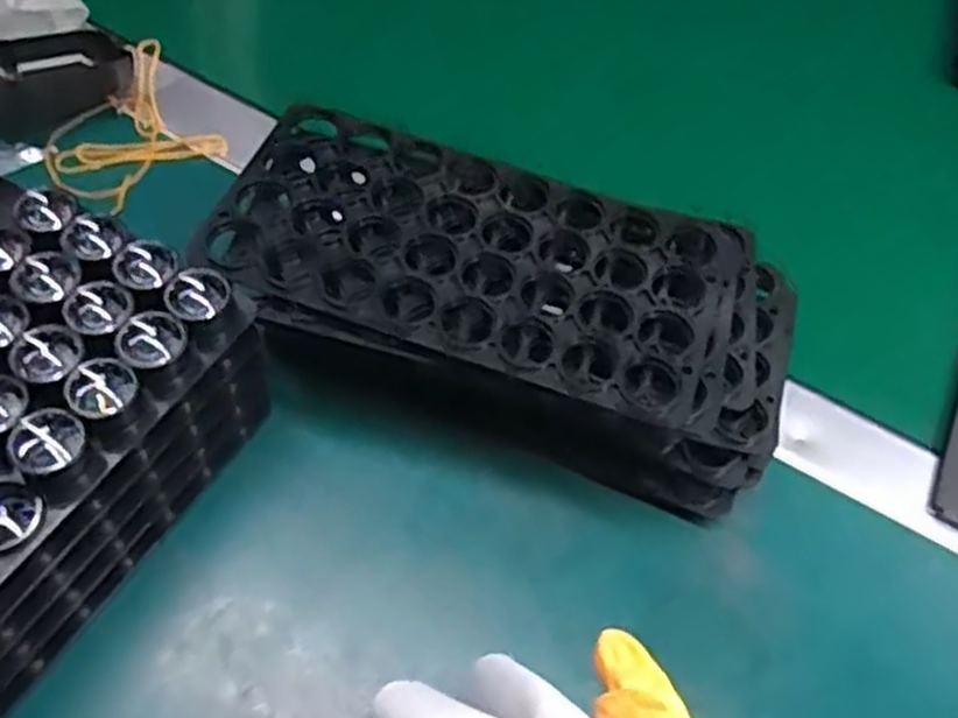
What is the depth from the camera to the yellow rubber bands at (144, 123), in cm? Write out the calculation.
Edges: (43, 161), (227, 144)
True size parallel to the image plane ≈ 9.7 cm
Size in pixels = √((227 − 43)² + (161 − 144)²) = 185 px
Focal length ≈ 920 px
Distance = focal length × true size / size in pixels = 920 × 9.7 / 185 = 48.2 cm
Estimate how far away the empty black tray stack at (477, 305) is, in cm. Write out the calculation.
Edges: (230, 185), (777, 447)
True size parallel to the image plane ≈ 25.5 cm
Size in pixels = √((777 − 230)² + (447 − 185)²) = 607 px
Distance = focal length × true size / size in pixels = 920 × 25.5 / 607 = 38.6 cm
